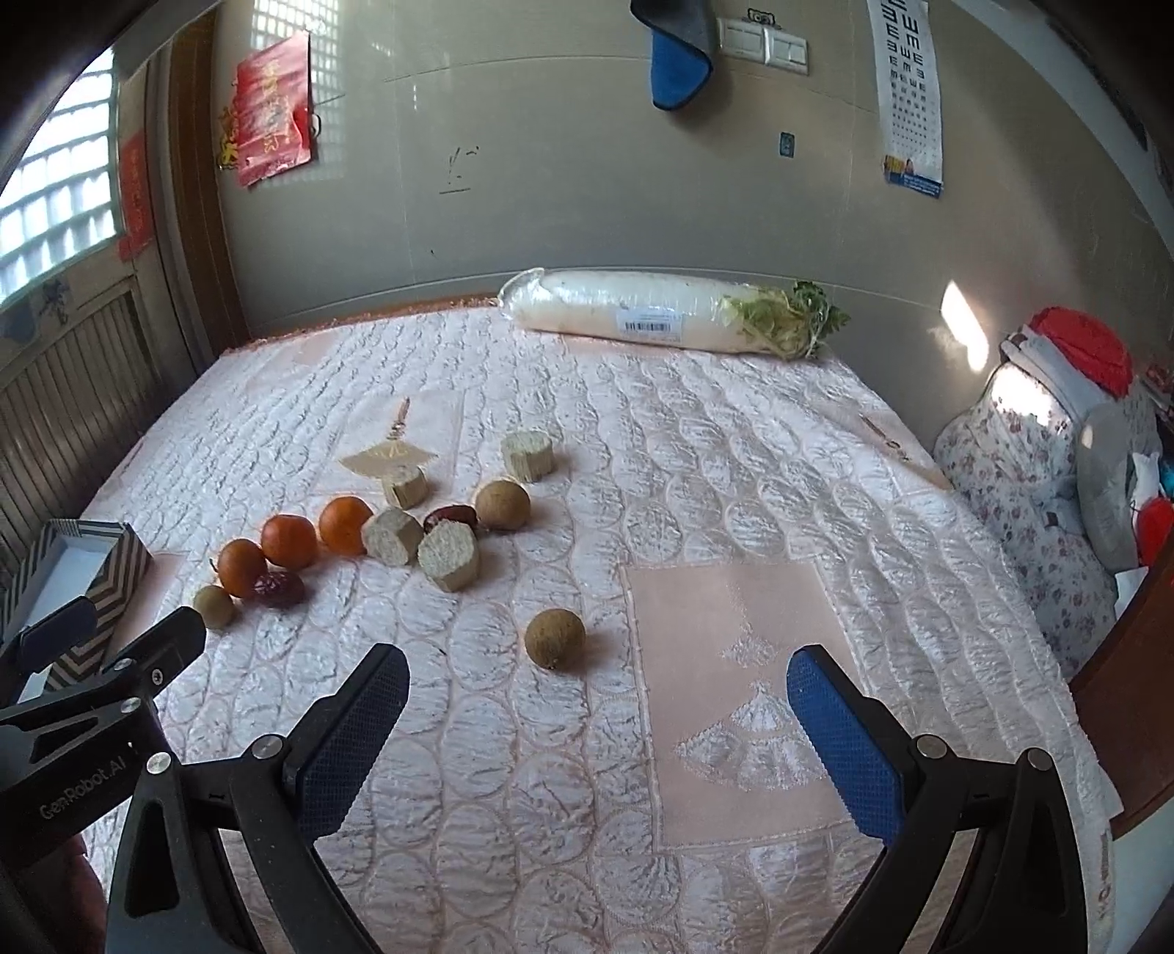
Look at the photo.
Making a collage where they overlap and the real depth order is kept, which of the wrapped white radish at (x=646, y=312) or the lone longan at (x=556, y=637) goes behind?
Options: the wrapped white radish | the lone longan

the wrapped white radish

If the camera moved only as far as the lone longan at (x=556, y=637) is away, would it still fall short of the wrapped white radish at (x=646, y=312)?
Options: yes | no

yes

